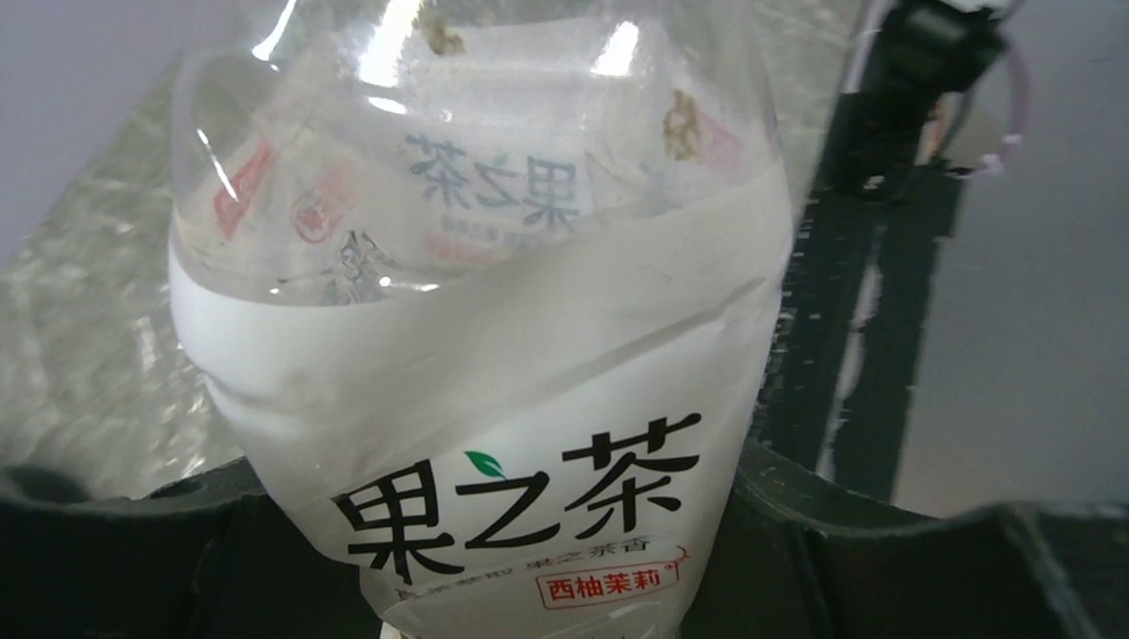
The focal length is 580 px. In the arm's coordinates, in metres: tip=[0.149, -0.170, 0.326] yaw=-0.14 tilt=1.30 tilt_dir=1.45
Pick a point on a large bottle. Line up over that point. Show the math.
Large bottle: pixel (491, 306)
Where the gripper would land: (586, 510)
Gap right in the picture ≈ 0.006 m, after correcting for the viewing angle (in raw pixels, the point is left of the landing spot)
Gap up in the picture ≈ -0.018 m, after correcting for the viewing angle (in raw pixels, the point is above the landing spot)
Picture right, in the arm's axes = (cos(yaw), sin(yaw)) = (cos(-0.14), sin(-0.14)) = (0.990, -0.140)
Picture up, in the arm's axes = (-sin(yaw), cos(yaw)) = (0.140, 0.990)
Move = gap right * picture right + gap up * picture up = 0.006 * (0.990, -0.140) + (-0.018) * (0.140, 0.990) = (0.003, -0.019) m
New position = tip + move = (0.149, -0.170) + (0.003, -0.019) = (0.152, -0.189) m
Length of the move = sqrt(0.003^2 + (-0.019)^2) = 0.019 m
Already lined up (within 0.02 m)? 0.019 < 0.02, so yes
